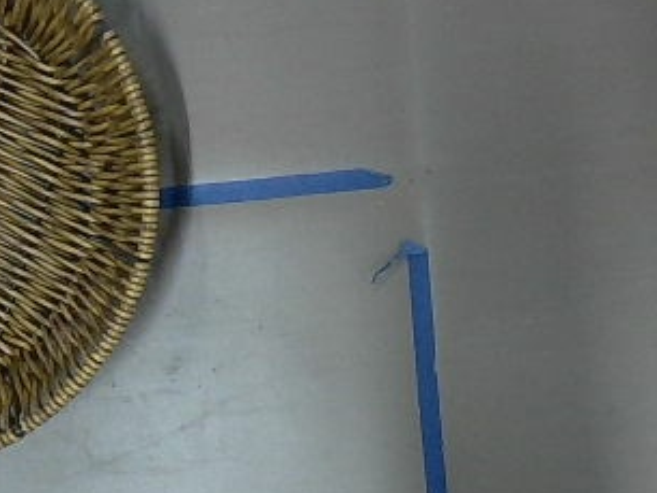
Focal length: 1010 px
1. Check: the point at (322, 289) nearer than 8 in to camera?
no
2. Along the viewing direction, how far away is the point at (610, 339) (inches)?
18.6
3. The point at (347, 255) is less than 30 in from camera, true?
yes
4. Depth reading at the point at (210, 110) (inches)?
18.4
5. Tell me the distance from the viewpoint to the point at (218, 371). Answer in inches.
18.8
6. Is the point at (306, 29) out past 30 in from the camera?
no
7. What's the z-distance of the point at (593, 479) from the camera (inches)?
18.7
